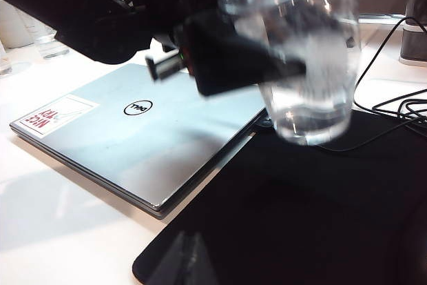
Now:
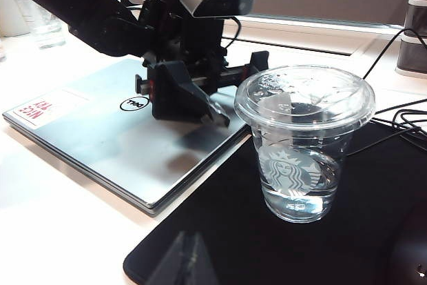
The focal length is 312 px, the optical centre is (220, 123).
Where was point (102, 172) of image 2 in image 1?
[108, 177]
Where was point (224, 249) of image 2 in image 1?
[231, 248]
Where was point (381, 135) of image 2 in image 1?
[386, 126]
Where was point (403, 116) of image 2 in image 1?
[408, 106]
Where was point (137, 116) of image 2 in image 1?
[141, 120]
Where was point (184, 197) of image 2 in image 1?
[191, 198]
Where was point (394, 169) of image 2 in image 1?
[401, 160]
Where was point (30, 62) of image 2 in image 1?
[35, 72]
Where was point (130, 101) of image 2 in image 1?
[134, 105]
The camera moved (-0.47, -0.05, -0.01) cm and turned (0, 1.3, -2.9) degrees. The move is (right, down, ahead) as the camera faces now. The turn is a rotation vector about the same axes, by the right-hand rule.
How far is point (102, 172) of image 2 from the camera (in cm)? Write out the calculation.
In image 1: (108, 177)
Lens distortion: small
With the camera's turn undone = (108, 177) rotated by (0, -1.3, 2.9) degrees = (97, 171)
Parallax in x = 97 - 102 = -5 px, too small to triangulate
Depth by eye: about 31.5 cm
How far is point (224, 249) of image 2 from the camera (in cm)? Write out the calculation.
In image 1: (231, 248)
Lens distortion: small
With the camera's turn undone = (231, 248) rotated by (0, -1.3, 2.9) degrees = (218, 248)
Parallax in x = 218 - 224 = -6 px, too small to triangulate
Depth by eye: about 23.9 cm
